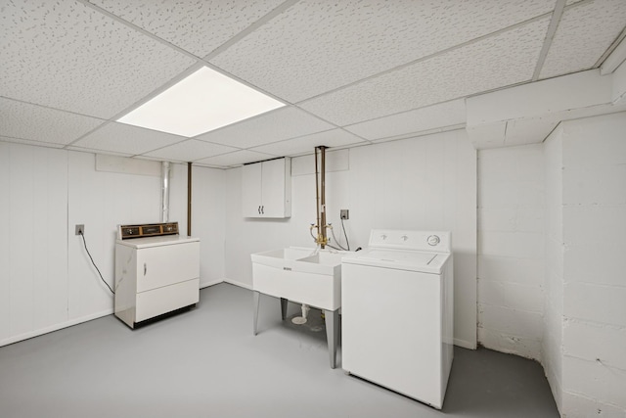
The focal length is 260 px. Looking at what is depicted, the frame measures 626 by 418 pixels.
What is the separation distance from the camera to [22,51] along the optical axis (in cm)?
110

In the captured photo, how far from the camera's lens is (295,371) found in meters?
2.08

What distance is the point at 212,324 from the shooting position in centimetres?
290

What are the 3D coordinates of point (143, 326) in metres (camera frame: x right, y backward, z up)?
(-1.86, -2.87, -1.28)

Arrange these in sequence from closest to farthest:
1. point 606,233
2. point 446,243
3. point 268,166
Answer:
point 606,233 → point 446,243 → point 268,166

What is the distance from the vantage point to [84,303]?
304 cm

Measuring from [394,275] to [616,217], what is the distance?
47.4 inches

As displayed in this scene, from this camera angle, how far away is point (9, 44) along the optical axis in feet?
3.44

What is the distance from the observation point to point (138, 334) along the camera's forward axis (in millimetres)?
2688

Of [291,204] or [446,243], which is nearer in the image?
[446,243]

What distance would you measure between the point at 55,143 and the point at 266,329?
283 cm

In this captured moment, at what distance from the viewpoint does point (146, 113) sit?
1.93 meters

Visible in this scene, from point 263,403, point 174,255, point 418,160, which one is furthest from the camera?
point 174,255

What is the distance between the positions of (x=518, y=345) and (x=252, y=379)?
2189 mm

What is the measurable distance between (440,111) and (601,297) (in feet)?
4.73

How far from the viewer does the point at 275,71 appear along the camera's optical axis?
1331 millimetres

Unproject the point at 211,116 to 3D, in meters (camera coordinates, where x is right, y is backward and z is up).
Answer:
(-0.80, -2.07, 0.73)

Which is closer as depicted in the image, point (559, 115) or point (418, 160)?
point (559, 115)

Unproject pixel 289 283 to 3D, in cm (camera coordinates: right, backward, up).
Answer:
(-22, -237, -67)

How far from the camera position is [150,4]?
87 cm

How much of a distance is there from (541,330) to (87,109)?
3723mm

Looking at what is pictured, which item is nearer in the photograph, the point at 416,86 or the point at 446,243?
the point at 416,86

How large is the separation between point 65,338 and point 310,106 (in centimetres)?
329
